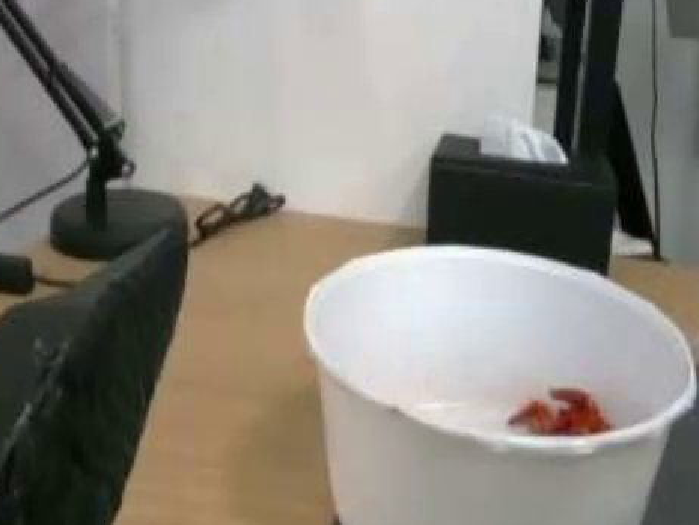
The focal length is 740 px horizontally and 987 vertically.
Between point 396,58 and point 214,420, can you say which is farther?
point 396,58

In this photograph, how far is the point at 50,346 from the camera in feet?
0.311

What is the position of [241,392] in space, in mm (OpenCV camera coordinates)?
(-84, 77, 588)

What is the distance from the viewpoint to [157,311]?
12.1 cm

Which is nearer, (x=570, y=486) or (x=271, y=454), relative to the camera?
(x=570, y=486)

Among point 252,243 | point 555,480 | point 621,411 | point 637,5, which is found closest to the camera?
point 555,480

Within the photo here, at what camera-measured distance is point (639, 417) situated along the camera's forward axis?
452 mm

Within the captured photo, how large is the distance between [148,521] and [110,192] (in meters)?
0.499

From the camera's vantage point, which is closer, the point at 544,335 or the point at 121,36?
the point at 544,335

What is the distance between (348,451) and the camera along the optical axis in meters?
0.406

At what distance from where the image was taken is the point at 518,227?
2.554ft

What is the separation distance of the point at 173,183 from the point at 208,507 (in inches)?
23.27

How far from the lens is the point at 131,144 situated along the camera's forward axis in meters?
1.016

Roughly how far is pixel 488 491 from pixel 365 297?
0.587ft

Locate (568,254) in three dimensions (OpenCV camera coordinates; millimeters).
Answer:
(238, -8, 772)

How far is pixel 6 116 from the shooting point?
1.020 metres

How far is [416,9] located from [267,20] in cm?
19.1

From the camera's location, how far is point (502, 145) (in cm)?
82.3

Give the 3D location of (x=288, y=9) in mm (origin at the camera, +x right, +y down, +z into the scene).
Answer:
(-74, -238, 925)

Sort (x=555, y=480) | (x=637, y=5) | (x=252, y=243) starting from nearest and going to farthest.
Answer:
(x=555, y=480) → (x=252, y=243) → (x=637, y=5)

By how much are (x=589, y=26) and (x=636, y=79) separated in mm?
1926

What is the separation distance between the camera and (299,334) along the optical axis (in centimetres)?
67.6

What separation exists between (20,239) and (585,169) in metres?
0.760
